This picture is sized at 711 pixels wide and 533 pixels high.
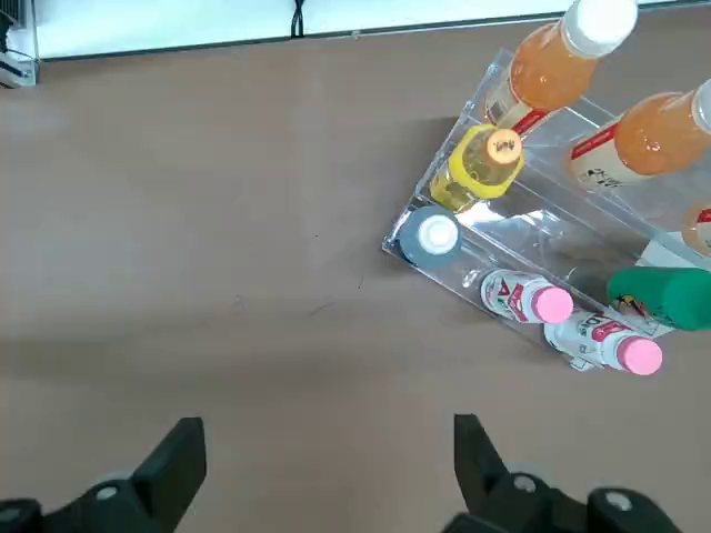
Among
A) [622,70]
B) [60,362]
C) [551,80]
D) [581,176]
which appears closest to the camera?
[551,80]

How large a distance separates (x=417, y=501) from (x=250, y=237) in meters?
0.485

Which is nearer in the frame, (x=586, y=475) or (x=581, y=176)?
(x=581, y=176)

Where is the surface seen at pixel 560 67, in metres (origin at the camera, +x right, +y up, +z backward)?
(0.148, 0.147, -0.311)

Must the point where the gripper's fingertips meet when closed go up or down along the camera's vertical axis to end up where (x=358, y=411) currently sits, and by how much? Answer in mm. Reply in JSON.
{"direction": "down", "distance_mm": 167}

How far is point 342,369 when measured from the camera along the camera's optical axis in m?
0.663

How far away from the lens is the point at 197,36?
660 millimetres

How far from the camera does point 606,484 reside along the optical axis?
2.140ft

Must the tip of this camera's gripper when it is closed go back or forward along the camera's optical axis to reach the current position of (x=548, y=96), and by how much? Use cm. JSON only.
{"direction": "forward", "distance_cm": 18.4}

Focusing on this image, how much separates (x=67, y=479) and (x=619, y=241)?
36.39 inches

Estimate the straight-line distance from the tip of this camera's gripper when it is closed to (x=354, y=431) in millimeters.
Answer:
547

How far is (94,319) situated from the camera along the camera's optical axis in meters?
0.676

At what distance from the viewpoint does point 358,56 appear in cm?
65.0

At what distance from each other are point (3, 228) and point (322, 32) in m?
0.588

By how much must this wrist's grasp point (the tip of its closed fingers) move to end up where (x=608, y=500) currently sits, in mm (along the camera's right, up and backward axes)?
(62, 6, 66)

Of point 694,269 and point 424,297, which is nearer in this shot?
point 694,269

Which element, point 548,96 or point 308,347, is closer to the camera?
point 548,96

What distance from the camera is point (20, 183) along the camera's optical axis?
67.4 centimetres

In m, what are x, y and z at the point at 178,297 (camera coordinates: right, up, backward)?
(-0.279, -0.045, -0.670)

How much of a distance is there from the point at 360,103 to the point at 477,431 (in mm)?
606

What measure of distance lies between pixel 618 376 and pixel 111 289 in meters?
0.794

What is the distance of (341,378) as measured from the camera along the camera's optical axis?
2.178 feet

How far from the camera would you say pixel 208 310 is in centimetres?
66.9

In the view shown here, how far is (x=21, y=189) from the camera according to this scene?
674mm

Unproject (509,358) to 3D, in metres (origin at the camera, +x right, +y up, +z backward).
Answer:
(0.232, -0.137, -0.654)

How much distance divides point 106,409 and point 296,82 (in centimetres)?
59.5

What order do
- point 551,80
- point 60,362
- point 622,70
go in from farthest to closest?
point 60,362
point 622,70
point 551,80
